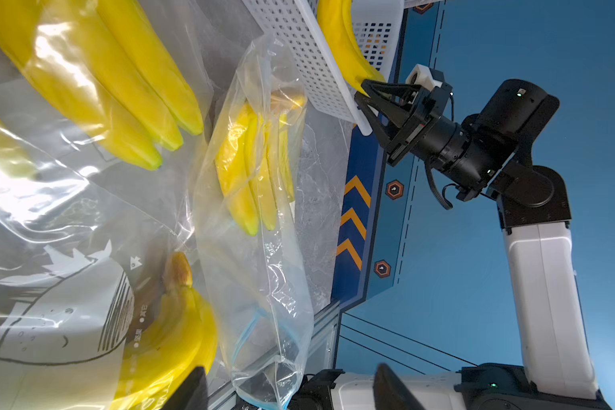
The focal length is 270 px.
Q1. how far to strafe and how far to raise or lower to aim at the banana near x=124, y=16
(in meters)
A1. Left by 0.122 m; up by 0.128 m.

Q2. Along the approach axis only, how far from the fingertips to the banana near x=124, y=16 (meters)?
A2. 0.176 m.

